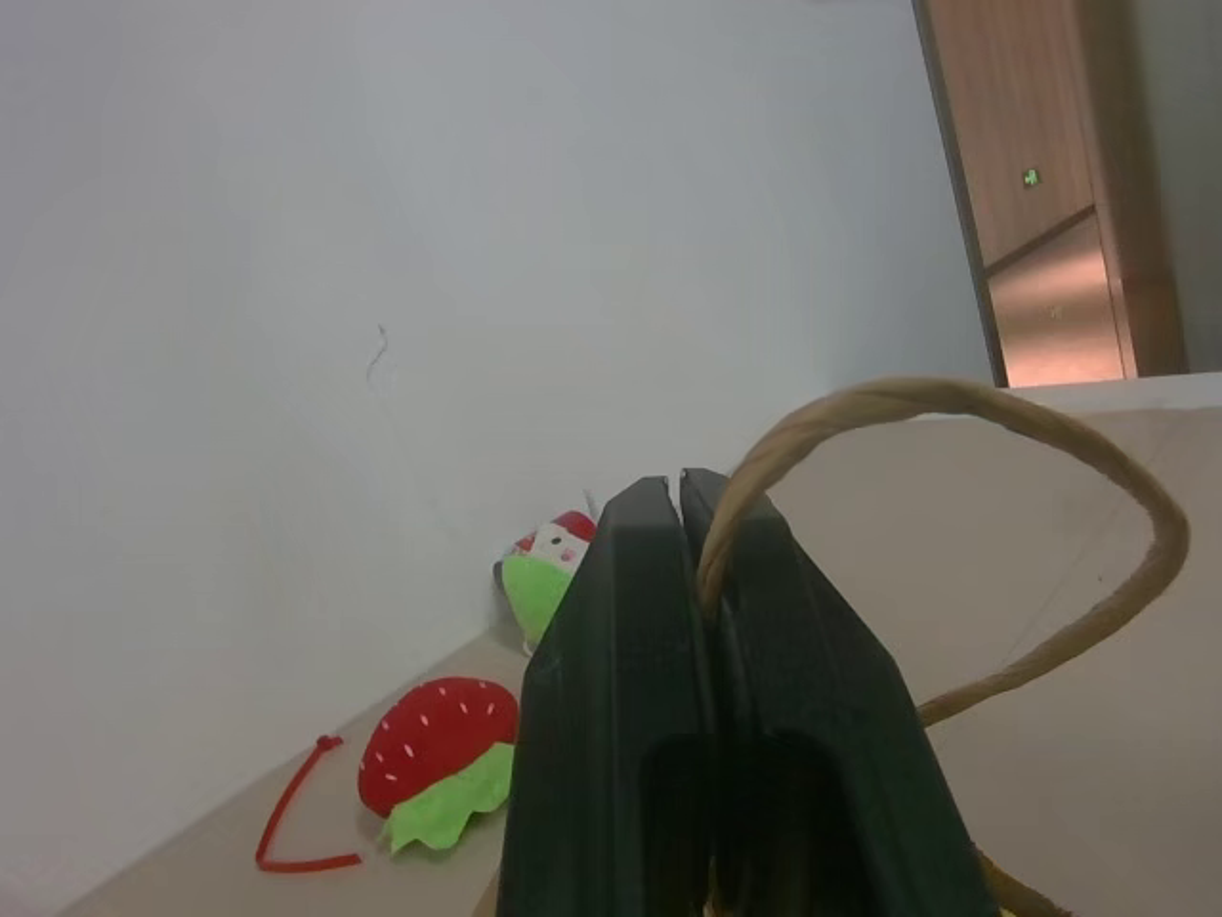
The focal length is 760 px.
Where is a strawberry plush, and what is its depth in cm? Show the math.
Location: (440, 753)
Opposite edges: (437, 681), (437, 849)
Size in pixels = 849 - 681 = 168 px
Actual size ~ 9.1 cm
Distance = focal length * actual size / size in pixels = 760 * 9.1 / 168 = 41.2 cm
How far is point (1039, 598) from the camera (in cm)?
40.7
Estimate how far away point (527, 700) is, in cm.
6.4
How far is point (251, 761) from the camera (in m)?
0.514
